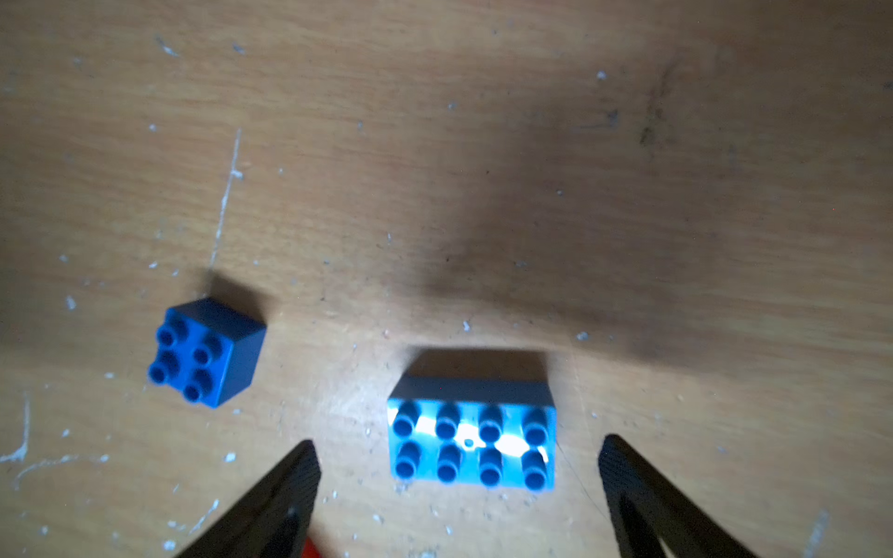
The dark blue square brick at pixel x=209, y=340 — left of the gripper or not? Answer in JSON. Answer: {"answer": true}
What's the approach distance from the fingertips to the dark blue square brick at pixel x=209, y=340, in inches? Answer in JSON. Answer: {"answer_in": 1.5}
